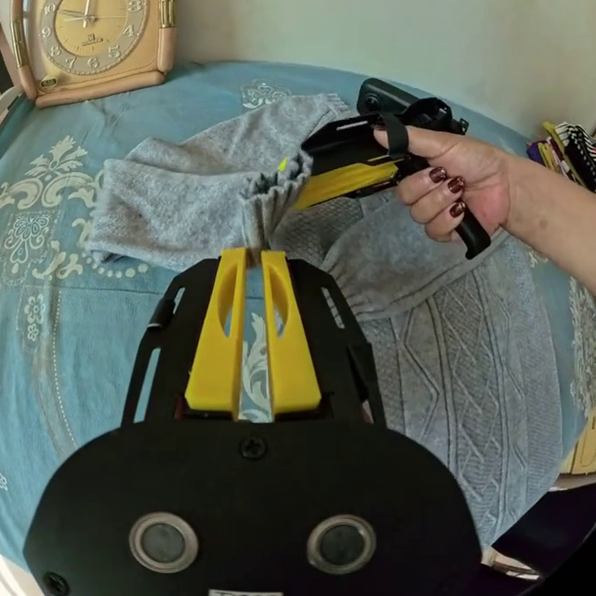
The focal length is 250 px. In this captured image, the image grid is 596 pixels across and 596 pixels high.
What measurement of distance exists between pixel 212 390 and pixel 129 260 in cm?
22.1

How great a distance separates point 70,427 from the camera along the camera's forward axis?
0.510ft

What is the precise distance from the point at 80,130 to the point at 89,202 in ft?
0.625

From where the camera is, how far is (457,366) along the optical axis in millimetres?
251

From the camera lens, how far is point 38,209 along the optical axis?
197mm

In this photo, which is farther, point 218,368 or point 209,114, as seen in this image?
point 209,114

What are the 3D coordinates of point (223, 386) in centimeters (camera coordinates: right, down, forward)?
(-2.0, 2.6, 6.7)

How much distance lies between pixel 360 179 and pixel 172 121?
12.62 inches

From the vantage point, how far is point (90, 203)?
0.220 meters

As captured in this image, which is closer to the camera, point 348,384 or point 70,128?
point 348,384

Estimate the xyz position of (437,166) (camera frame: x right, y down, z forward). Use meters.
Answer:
(0.105, -0.088, 0.147)

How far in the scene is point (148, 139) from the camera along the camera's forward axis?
0.238m

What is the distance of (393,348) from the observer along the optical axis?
0.241 meters

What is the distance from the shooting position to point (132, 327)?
0.655ft

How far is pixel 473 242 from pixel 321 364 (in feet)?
0.544

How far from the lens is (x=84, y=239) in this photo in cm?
20.8

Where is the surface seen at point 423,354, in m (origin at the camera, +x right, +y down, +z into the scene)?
(0.134, 0.062, 0.246)

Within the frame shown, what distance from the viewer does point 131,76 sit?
0.268 metres

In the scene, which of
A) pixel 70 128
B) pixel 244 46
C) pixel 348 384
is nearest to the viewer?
pixel 348 384

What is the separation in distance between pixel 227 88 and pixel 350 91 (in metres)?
0.252

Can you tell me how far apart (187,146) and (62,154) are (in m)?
0.227

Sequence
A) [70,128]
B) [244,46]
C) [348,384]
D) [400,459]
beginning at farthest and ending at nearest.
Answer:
[244,46], [70,128], [348,384], [400,459]

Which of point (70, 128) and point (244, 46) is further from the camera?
point (244, 46)
